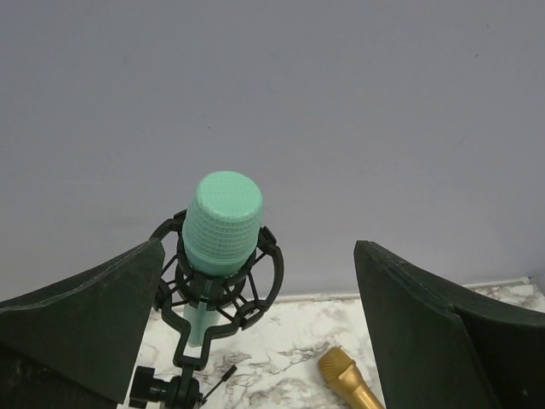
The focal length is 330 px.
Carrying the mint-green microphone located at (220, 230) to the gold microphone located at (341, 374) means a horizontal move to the right in the frame.
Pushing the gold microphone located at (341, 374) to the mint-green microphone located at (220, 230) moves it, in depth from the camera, closer
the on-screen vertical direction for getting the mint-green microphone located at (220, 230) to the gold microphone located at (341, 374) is down
